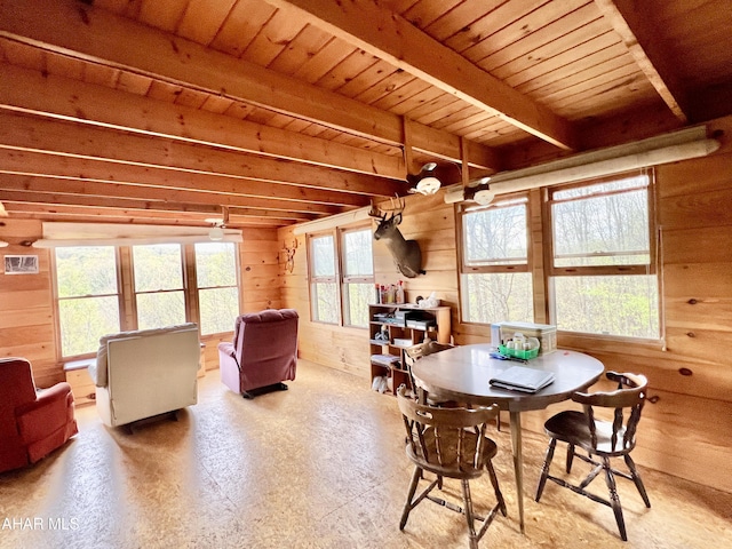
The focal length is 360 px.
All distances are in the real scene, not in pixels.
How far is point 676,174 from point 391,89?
6.39ft

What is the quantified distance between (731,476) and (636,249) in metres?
1.50

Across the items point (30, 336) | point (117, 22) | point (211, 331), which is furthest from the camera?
point (211, 331)

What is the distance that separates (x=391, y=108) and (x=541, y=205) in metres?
1.53

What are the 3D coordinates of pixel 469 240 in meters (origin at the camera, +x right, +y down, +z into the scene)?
(1.03, -0.34, 3.55)

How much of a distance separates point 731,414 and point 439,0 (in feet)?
9.38

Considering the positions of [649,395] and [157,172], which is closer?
[649,395]

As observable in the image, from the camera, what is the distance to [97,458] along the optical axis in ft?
9.67

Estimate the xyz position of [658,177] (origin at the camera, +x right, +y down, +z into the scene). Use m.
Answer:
(1.97, -0.65, 2.40)

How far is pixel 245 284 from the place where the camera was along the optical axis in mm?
6102

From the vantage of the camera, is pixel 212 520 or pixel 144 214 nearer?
pixel 212 520

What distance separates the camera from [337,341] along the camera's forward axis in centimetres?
524

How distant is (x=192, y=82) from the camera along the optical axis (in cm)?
156

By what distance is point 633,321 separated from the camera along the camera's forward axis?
258 cm

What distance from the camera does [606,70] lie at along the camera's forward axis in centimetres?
194

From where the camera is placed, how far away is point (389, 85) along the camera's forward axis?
2029 millimetres

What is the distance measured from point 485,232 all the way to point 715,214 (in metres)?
1.59

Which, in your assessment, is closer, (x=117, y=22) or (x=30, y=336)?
(x=117, y=22)

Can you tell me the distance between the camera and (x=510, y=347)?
2.51 m

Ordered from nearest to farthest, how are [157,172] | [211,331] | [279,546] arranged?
1. [279,546]
2. [157,172]
3. [211,331]

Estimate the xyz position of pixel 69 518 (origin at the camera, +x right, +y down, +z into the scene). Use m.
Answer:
(-1.83, 1.51, 2.20)

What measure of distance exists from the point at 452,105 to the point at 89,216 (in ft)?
16.0

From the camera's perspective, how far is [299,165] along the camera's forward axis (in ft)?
11.0
